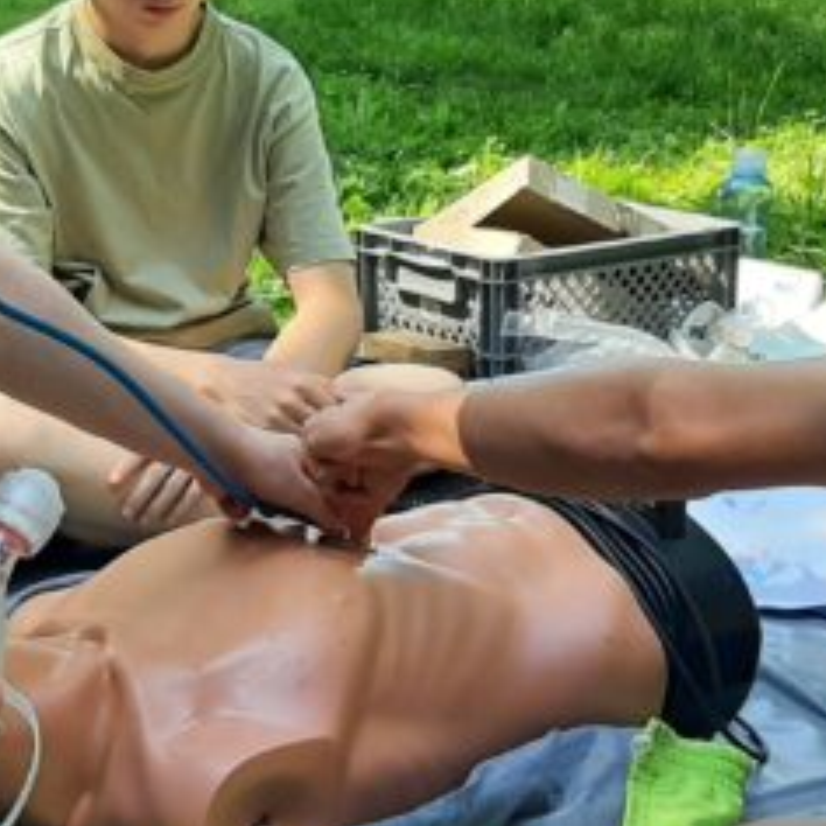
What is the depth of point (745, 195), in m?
4.90
